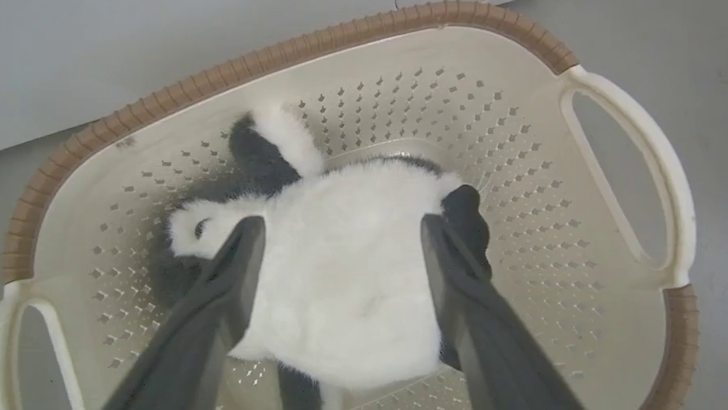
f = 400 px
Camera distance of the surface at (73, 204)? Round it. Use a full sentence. The image puts the surface at (73, 204) at a depth of 20 cm.
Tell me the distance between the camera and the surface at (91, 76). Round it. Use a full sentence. The surface at (91, 76) lies at roughly 26 cm from the camera.
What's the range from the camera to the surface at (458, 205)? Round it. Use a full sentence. Relative to the camera, the surface at (458, 205) sits at a depth of 22 cm.
